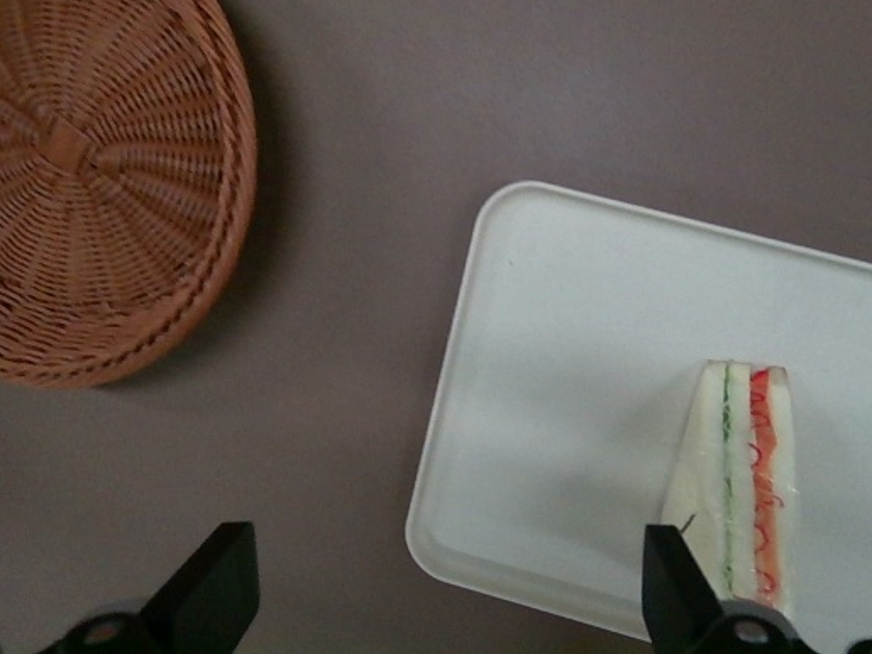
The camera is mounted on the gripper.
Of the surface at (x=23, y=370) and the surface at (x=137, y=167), the surface at (x=23, y=370) is higher.
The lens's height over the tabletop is 40.4 centimetres.
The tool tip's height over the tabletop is 25.3 centimetres.
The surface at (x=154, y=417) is 0.0 centimetres above the tabletop.
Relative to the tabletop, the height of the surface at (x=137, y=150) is 1.6 centimetres.
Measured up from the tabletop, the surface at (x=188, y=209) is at 1.7 centimetres.
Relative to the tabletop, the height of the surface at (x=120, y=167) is 1.6 centimetres.
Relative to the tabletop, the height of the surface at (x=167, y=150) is 1.6 centimetres.
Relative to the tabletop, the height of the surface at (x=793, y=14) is 0.0 centimetres.
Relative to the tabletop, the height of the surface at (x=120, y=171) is 1.6 centimetres.
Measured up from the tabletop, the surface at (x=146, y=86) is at 1.6 centimetres.
